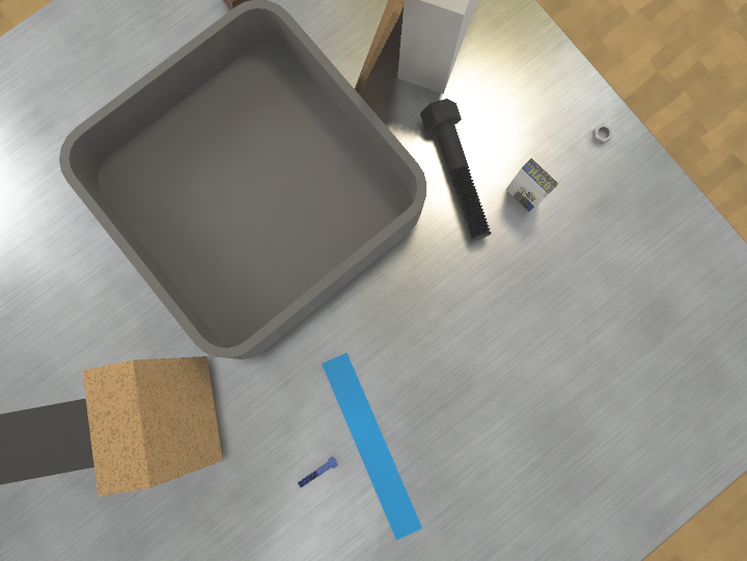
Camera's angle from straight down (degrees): 8
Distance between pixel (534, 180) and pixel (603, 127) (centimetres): 9.9
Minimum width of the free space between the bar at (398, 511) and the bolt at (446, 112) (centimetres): 12.3
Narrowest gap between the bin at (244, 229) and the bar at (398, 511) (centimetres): 3.4
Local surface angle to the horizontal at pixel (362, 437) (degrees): 0
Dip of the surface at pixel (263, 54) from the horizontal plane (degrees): 0
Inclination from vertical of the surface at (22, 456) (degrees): 90
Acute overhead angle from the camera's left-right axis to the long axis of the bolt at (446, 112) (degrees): 73
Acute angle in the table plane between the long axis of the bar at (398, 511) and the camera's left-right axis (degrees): 66
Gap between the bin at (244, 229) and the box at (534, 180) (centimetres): 6.4
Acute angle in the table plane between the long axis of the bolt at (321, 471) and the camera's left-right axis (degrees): 33
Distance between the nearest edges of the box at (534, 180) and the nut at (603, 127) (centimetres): 6.5
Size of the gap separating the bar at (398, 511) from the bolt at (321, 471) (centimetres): 1.7
